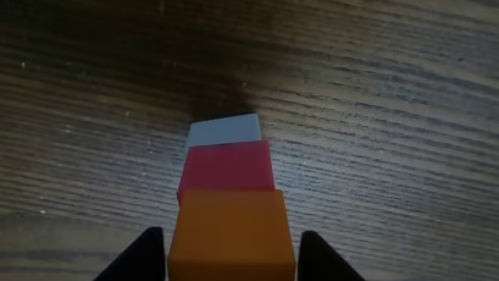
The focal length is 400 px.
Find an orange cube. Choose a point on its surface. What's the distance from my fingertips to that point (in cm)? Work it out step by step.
Where the fingertips would meet: at (226, 253), depth ≈ 9.6 cm
Orange cube: at (232, 264), depth ≈ 7.8 cm
Forward = object depth − fingertip depth = 7.8 − 9.6 = -1.8 cm
Right of the fingertips ≈ 0.1 cm
Down from the fingertips ≈ -0.5 cm
Distance = √(forward² + right² + down²) = √((-1.8)² + 0.1² + (-0.5)²) = 1.9 cm
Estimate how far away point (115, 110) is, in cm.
15.1
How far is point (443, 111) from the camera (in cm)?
14.8
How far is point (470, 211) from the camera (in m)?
0.163
